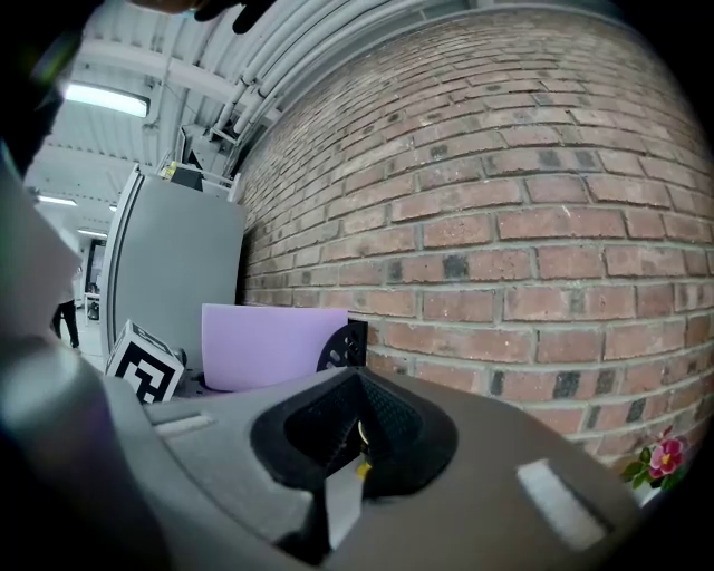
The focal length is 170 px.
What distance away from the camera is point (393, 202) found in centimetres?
31.9

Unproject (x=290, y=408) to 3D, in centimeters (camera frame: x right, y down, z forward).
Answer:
(-2.7, 5.1, 5.6)

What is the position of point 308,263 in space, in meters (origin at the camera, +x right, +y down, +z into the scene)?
(-0.136, -0.055, 0.458)

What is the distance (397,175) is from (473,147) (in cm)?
16.3

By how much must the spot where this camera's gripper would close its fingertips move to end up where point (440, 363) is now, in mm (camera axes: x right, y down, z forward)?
(140, 75, 134)

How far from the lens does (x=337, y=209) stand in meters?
0.413

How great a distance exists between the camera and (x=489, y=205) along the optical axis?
21.5cm

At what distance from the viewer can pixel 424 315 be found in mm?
266

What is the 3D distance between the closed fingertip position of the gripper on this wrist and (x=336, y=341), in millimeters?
195

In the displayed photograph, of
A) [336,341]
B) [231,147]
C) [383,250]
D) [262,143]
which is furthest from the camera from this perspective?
[231,147]

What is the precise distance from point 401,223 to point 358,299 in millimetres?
173

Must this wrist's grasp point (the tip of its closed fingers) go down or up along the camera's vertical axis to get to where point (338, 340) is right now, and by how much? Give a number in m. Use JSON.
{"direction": "down", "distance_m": 0.051}

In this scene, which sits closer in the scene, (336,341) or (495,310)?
(495,310)

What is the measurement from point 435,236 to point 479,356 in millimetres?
203

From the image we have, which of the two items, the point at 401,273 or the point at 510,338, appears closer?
the point at 510,338

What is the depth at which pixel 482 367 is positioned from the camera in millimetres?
202

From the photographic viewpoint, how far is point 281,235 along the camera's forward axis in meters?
0.577

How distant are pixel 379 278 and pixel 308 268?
0.229m

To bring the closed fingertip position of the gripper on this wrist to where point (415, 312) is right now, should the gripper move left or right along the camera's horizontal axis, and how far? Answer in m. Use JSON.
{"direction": "right", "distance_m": 0.106}

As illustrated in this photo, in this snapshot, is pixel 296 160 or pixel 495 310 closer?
pixel 495 310

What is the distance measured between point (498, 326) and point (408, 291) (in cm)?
15.1

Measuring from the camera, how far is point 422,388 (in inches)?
3.11

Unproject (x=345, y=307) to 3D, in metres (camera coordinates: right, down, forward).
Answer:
(-0.026, 0.052, 0.366)

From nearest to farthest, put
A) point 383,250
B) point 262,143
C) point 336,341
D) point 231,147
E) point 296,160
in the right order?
1. point 336,341
2. point 383,250
3. point 296,160
4. point 262,143
5. point 231,147

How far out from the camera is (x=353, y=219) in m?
0.378

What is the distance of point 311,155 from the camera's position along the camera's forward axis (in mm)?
537

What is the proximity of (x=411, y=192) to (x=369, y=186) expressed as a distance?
0.354 feet
